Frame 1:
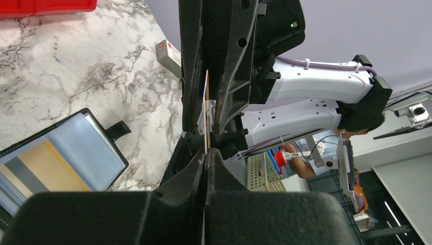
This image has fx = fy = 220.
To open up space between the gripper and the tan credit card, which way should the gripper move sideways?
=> right
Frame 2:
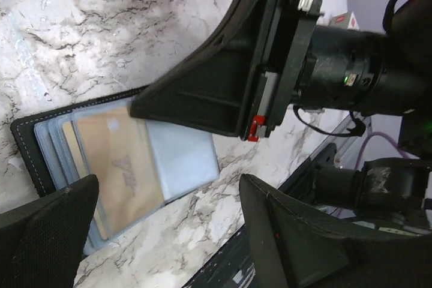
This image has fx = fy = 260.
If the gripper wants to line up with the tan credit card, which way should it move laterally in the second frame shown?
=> left
